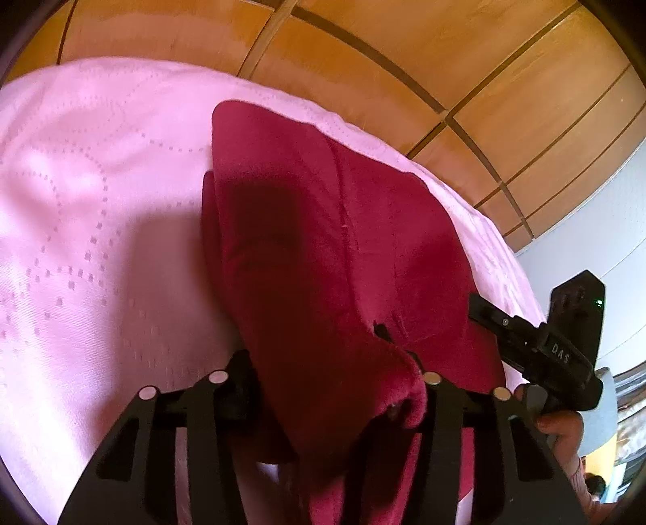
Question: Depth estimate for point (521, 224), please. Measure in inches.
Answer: 33.6 in or so.

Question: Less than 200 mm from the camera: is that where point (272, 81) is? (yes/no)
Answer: no

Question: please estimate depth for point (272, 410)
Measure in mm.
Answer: Estimated at 77 mm.

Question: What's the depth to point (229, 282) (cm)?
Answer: Looks like 9.8 cm.

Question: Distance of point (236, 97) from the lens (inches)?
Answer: Point (236, 97) sits about 8.4 in away.

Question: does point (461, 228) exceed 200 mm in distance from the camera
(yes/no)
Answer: yes

